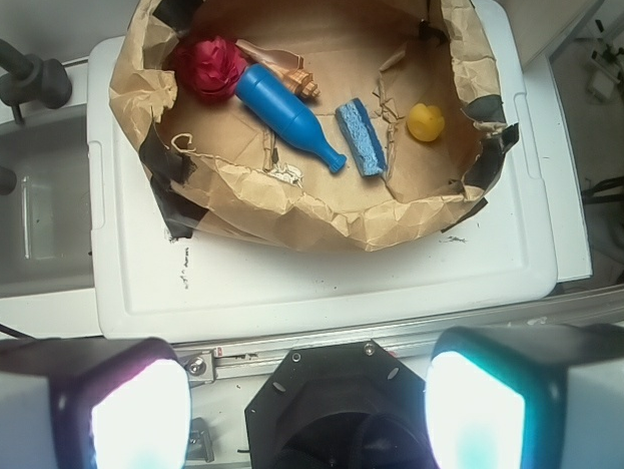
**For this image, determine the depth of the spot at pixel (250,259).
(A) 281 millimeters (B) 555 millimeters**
(A) 281 millimeters

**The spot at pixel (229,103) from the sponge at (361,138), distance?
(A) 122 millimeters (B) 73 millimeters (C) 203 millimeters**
(A) 122 millimeters

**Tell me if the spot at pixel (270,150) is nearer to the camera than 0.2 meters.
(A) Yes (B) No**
(B) No

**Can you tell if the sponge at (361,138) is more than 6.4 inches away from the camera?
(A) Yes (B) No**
(A) Yes

